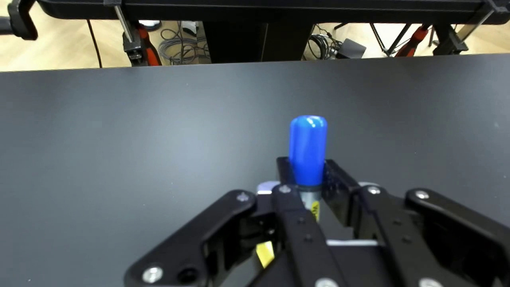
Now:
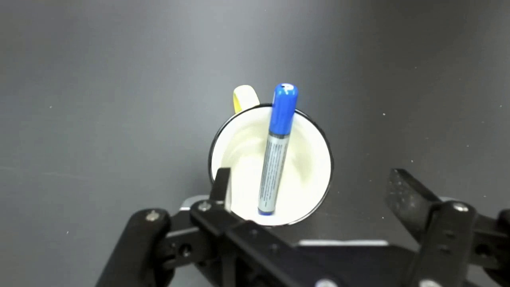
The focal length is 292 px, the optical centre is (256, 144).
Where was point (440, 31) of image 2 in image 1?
[426, 114]
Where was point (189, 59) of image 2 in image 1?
[188, 188]
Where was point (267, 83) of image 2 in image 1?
hidden
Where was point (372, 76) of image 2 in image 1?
[379, 170]
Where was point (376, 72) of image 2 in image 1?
[382, 166]
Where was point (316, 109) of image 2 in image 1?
hidden
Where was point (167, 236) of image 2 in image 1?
on the gripper
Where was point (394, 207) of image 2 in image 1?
on the gripper
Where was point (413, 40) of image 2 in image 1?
[405, 127]
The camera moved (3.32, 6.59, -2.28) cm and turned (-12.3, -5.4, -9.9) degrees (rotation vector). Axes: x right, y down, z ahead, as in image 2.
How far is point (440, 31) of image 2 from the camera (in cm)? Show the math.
In image 1: (426, 114)
Lens distortion: small
Without the rotation = (426, 114) rotated by (12.3, 5.4, 9.9) degrees = (481, 80)
Disparity in y = 80 - 31 = 49 px
Pixels from centre = 80 - 144 = -64 px
Depth = (focal length * move down - pixels from centre * move ahead) / disparity = (292 * 6.59 - (-64) * (-2.28)) / 49 = (1924.28 - 145.92) / 49 = 1778.36 / 49 = 36.3 cm
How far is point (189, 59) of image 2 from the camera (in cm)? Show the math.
In image 1: (188, 188)
Lens distortion: small
Without the rotation = (188, 188) rotated by (12.3, 5.4, 9.9) degrees = (216, 115)
Disparity in y = 115 - 59 = 56 px
Pixels from centre = 115 - 144 = -29 px
Depth = (focal length * move down - pixels from centre * move ahead) / disparity = (292 * 6.59 - (-29) * (-2.28)) / 56 = (1924.28 - 66.12) / 56 = 1858.16 / 56 = 33.2 cm
